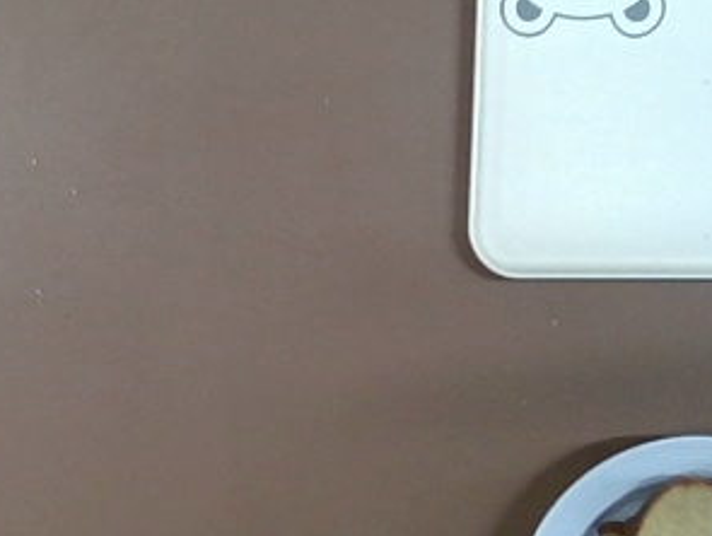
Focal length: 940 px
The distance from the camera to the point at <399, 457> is 25.3 inches.
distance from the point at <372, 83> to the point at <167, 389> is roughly 9.5 inches
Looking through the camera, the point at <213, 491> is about 24.6 inches away.
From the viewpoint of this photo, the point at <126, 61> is 23.5 inches away.
